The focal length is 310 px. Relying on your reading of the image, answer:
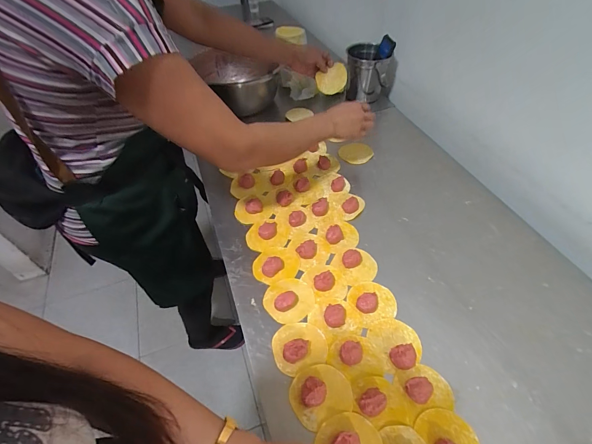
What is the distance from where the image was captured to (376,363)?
0.466 meters

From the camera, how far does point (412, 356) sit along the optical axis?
0.460 meters

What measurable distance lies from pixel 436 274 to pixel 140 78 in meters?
0.572

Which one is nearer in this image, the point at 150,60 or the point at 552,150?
the point at 150,60

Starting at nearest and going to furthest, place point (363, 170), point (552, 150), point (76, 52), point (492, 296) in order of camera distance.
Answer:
point (76, 52) < point (492, 296) < point (552, 150) < point (363, 170)

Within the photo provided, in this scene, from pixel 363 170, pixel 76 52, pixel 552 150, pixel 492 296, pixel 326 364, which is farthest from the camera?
pixel 363 170

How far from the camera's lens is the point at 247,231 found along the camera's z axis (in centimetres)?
62.4

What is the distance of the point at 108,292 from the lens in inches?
61.64

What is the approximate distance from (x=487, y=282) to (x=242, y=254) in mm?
446

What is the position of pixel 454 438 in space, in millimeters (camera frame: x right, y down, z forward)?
(208, 283, 406)

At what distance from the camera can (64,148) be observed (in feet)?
1.658

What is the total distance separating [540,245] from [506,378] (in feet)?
1.024

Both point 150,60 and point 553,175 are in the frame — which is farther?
point 553,175

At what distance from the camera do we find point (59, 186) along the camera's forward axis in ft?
1.758

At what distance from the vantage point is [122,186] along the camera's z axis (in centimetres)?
57.8

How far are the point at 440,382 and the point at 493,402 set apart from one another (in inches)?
2.73

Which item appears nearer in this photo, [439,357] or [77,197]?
[439,357]

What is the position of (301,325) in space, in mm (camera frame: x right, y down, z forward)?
(9, 170, 511)

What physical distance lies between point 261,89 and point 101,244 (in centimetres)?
59.3

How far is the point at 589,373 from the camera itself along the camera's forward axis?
0.448m

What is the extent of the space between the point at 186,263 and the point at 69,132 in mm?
351

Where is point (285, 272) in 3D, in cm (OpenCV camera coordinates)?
(-2.0, 9.4, 57.4)

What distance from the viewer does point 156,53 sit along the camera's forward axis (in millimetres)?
405
